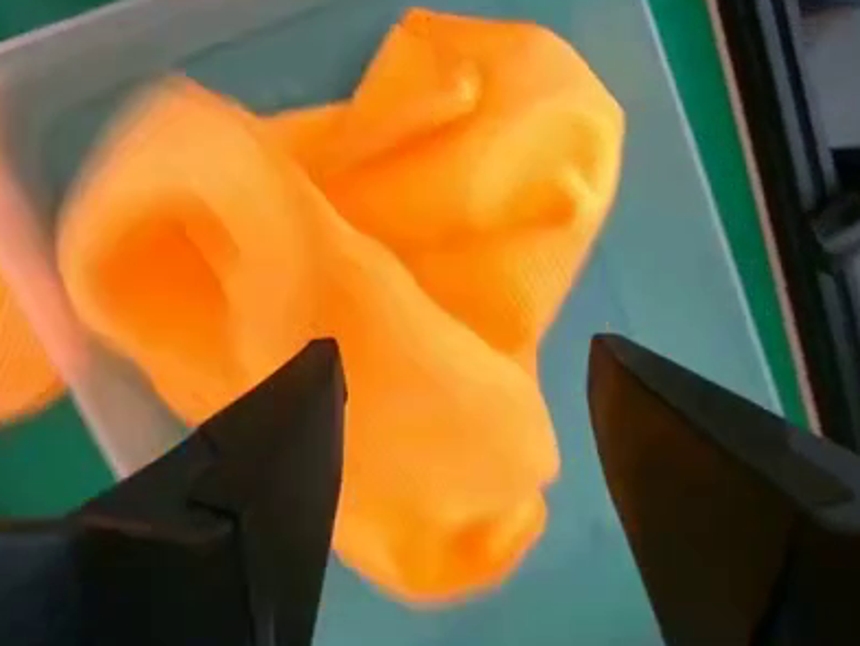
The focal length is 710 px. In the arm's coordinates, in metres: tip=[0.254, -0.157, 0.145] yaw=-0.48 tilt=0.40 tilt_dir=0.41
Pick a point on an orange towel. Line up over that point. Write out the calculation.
Orange towel: at (377, 283)
Where the gripper would land: (371, 325)
Error right in the image ~ 0.001 m
Error up in the image ~ 0.009 m
Image right, in the arm's axes = (cos(yaw), sin(yaw)) = (cos(-0.48), sin(-0.48)) = (0.887, -0.462)
Image up, in the arm's axes = (-sin(yaw), cos(yaw)) = (0.462, 0.887)
Move = error right * image right + error up * image up = 0.001 * (0.887, -0.462) + 0.009 * (0.462, 0.887) = (0.005, 0.008) m
Target = tip + move = (0.254, -0.157) + (0.005, 0.008) = (0.259, -0.149) m
Length of the move = sqrt(0.005**2 + 0.008**2) = 0.009 m
Lined up before the move (within 0.02 m)? 0.009 < 0.02, so yes
